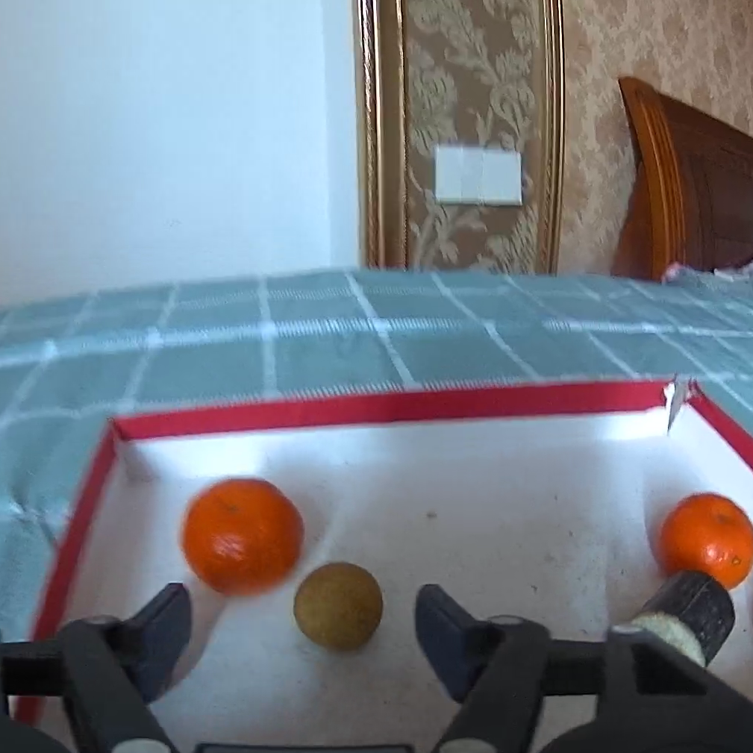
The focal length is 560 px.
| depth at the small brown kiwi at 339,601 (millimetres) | 169 |
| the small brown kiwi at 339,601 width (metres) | 0.028 |
